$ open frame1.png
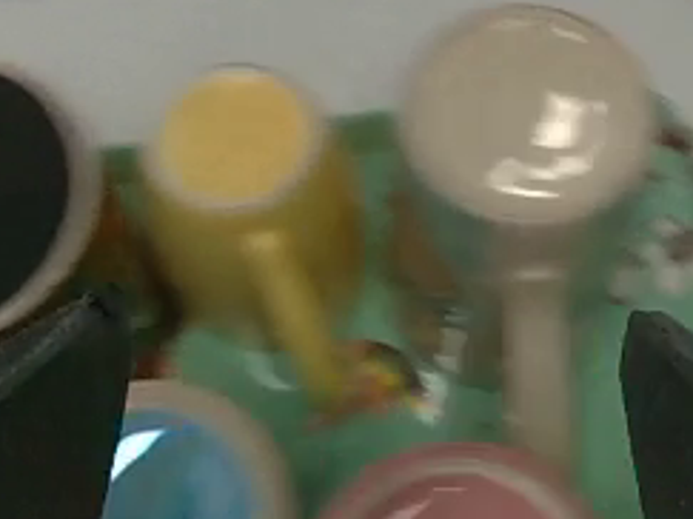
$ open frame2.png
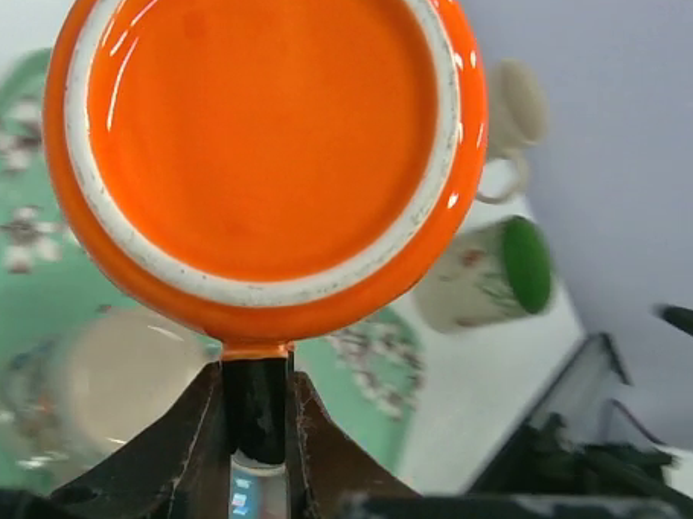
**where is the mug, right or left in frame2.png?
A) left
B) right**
B

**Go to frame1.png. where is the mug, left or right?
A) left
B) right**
B

